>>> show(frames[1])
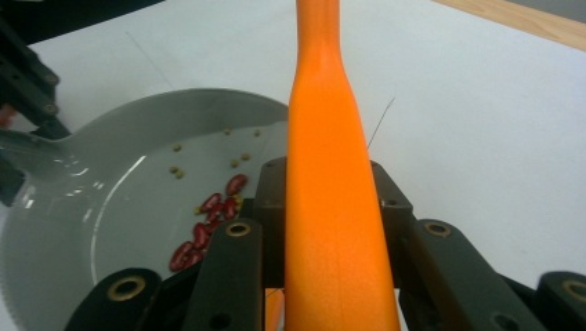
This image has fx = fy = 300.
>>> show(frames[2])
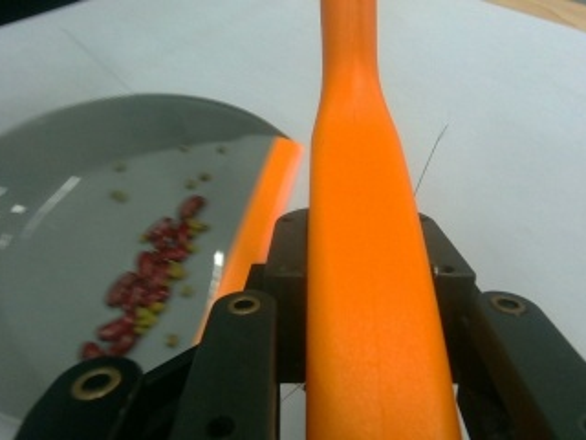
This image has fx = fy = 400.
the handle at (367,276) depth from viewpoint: 7 centimeters
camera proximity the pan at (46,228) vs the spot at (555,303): the spot at (555,303)
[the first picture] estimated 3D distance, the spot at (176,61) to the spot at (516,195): 31 centimeters
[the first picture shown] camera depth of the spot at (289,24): 33 centimeters
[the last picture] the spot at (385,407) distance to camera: 6 centimeters
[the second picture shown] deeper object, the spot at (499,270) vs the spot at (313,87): the spot at (313,87)
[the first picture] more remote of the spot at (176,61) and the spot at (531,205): the spot at (176,61)
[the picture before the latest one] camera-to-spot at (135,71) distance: 30 centimeters
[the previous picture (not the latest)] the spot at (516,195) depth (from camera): 18 centimeters
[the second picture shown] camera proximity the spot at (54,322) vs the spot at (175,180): the spot at (54,322)
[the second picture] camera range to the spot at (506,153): 22 centimeters
